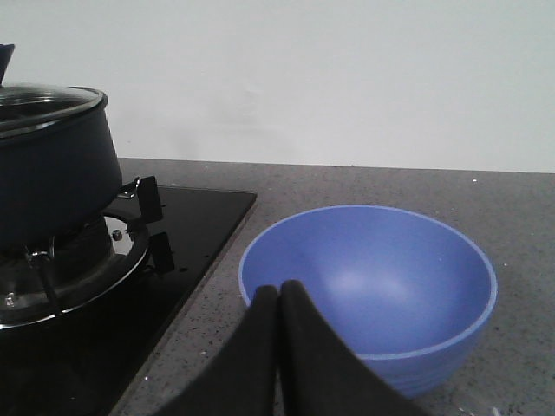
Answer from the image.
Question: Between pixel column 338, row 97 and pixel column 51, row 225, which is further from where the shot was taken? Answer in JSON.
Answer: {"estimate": "pixel column 338, row 97"}

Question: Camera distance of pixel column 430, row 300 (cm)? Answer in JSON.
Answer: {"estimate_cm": 28.8}

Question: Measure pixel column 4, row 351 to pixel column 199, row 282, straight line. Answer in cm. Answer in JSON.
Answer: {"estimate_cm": 14.7}

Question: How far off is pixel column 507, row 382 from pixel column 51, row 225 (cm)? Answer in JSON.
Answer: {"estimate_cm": 31.8}

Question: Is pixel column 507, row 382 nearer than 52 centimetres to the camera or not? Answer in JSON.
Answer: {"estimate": true}

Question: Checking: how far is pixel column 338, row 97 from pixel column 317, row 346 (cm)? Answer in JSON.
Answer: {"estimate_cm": 49.3}

